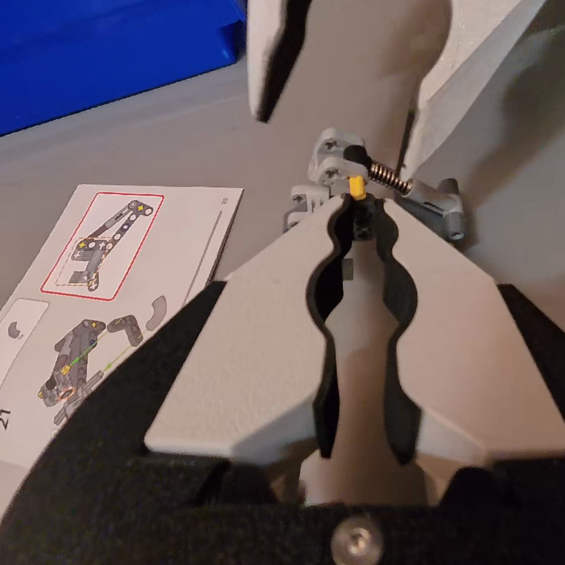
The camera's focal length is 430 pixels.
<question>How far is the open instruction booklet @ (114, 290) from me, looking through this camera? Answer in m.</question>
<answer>0.220 metres.</answer>
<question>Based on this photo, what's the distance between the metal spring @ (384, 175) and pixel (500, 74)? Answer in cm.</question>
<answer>roughly 11.0 centimetres</answer>
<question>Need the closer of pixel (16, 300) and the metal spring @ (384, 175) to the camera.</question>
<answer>The metal spring @ (384, 175) is nearer the lens.</answer>
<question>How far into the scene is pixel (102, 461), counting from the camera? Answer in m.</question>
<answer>Somewhere near 0.071 metres.</answer>
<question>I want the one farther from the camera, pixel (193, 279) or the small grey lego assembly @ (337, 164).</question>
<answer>It's pixel (193, 279).</answer>
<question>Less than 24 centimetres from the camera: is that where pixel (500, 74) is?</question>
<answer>Yes.</answer>
